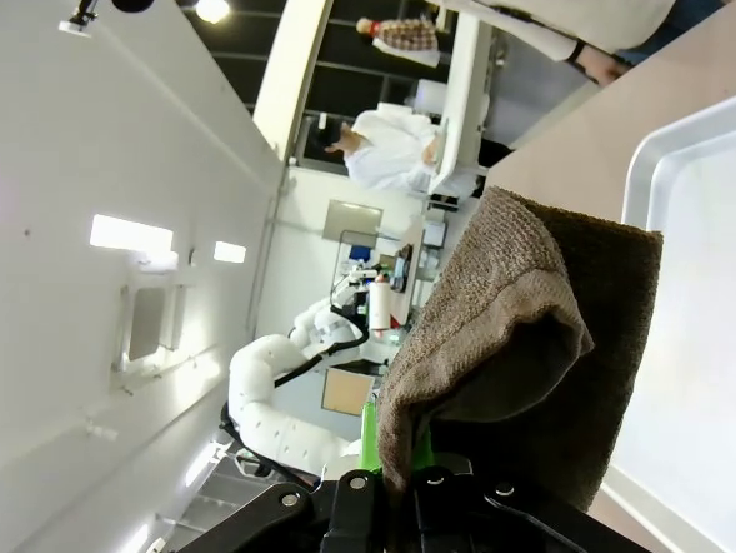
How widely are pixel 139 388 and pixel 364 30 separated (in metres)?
4.753

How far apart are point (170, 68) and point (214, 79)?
79.8 cm

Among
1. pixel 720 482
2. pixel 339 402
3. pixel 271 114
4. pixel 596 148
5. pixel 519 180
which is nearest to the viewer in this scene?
pixel 720 482

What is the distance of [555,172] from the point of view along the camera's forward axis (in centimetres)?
72.2

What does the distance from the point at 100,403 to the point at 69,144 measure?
62.92 inches

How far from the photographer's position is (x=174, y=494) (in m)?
3.693

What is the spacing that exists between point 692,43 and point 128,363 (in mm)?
3304

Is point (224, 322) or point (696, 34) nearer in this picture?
point (696, 34)

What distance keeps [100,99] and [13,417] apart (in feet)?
5.440

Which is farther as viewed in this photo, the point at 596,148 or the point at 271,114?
the point at 271,114

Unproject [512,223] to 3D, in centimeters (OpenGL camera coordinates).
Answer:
(3.5, 1.3, -10.5)

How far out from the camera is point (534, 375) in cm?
11.3

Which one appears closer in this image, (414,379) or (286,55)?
(414,379)

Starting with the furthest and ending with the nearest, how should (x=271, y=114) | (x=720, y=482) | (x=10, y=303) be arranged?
(x=271, y=114)
(x=10, y=303)
(x=720, y=482)

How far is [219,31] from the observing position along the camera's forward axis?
579.0 cm

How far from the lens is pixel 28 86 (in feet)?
4.702

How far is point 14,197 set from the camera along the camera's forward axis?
5.008 ft

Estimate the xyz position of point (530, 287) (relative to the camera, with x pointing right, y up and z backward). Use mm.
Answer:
(35, -2, -94)

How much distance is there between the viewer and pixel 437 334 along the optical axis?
10.5 centimetres

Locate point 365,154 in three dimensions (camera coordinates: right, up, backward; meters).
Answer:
(-0.015, 0.667, -2.444)

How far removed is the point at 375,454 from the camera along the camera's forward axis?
112 millimetres

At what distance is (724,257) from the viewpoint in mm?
296

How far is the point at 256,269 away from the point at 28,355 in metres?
4.120
